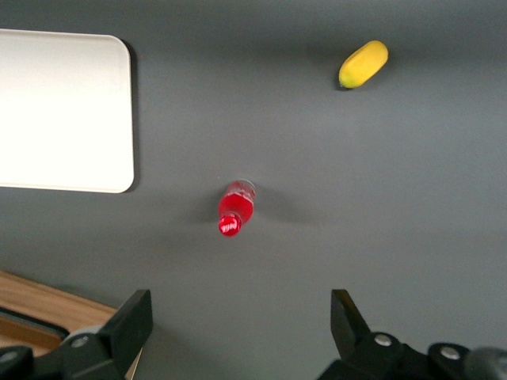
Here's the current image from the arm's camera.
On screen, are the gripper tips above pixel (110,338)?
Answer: yes
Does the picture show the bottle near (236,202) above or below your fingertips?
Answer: above
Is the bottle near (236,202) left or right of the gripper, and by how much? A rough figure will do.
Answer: 2 centimeters left
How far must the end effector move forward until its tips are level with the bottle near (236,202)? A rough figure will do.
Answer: 28 centimeters
